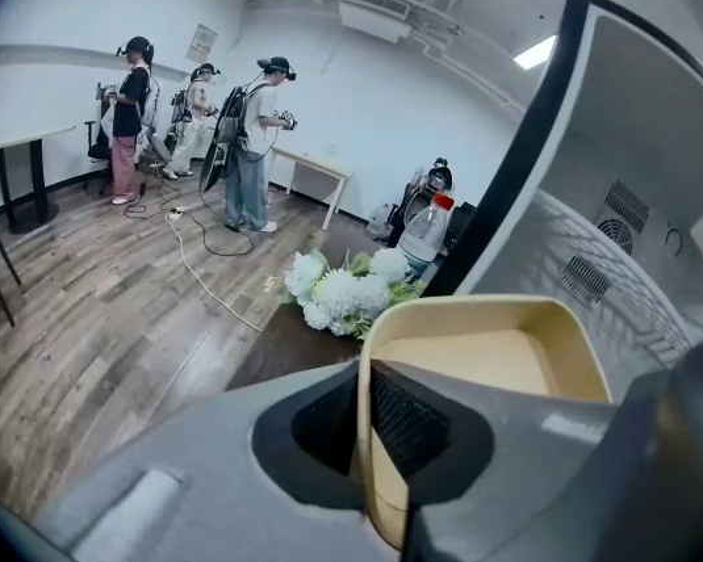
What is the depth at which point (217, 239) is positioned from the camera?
5.069 ft

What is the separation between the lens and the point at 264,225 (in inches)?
74.65

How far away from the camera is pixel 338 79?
6.914ft

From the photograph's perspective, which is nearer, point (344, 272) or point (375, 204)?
point (344, 272)

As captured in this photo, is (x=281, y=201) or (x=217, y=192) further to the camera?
(x=281, y=201)

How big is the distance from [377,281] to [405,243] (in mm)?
102

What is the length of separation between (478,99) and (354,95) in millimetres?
1888

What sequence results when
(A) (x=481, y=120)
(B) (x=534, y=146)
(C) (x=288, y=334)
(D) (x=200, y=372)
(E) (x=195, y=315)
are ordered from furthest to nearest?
(A) (x=481, y=120)
(E) (x=195, y=315)
(D) (x=200, y=372)
(C) (x=288, y=334)
(B) (x=534, y=146)

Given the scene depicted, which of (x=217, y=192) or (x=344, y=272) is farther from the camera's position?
(x=217, y=192)

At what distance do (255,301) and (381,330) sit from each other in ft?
4.216

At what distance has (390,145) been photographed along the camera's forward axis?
97.44 inches

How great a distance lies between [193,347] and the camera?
2.747 ft

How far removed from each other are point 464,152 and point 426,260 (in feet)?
10.421

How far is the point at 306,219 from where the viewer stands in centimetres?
252.1

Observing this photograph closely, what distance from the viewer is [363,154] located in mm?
2605

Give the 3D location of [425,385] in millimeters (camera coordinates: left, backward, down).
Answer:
(-32, -80, 47)

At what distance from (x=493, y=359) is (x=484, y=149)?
349.0 centimetres

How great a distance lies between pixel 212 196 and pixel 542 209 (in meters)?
2.917

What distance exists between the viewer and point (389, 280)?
0.235 meters

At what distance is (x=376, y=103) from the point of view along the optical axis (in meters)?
2.213

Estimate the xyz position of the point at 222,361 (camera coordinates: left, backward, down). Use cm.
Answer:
(62.1, -85.4, 39.5)

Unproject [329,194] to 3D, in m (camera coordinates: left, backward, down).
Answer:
(0.365, -2.926, -1.341)

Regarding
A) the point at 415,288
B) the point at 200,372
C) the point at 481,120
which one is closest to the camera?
the point at 415,288
